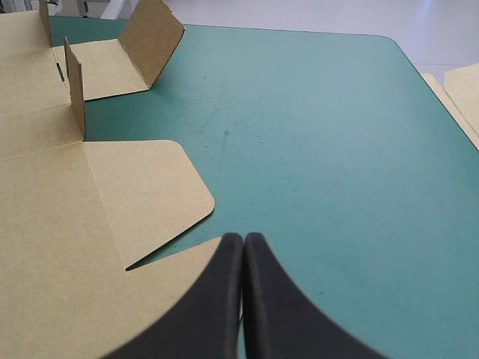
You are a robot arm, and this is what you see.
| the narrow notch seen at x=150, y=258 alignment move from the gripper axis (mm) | 76 to the left, 113 down |
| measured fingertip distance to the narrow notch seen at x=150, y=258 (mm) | 210 |
